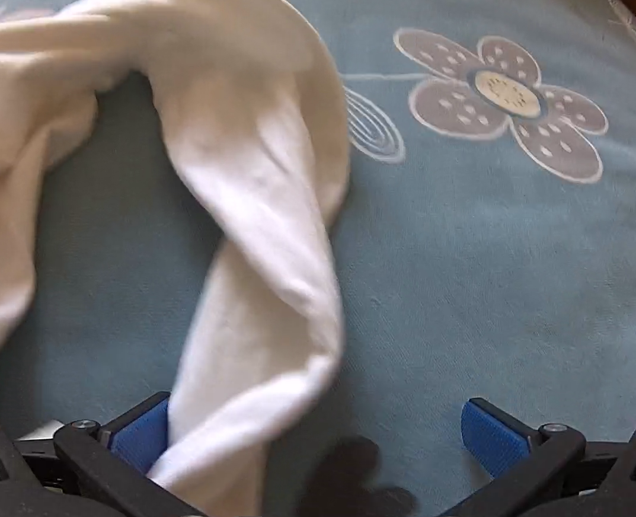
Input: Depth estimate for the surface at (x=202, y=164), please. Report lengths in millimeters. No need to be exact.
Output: 148 millimetres
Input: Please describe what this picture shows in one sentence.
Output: A robotic gripper with blue pads is positioned over a blue-grey fabric surface with a floral design, on which a twisted piece of white cloth lies.
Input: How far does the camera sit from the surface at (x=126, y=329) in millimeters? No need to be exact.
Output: 152 millimetres
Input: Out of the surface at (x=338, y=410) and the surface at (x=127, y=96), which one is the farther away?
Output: The surface at (x=127, y=96)
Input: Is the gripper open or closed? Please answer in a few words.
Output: The gripper is open.
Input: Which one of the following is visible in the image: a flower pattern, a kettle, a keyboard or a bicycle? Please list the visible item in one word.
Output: Flower
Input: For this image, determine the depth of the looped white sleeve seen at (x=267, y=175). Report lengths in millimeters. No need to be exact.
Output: 142 millimetres
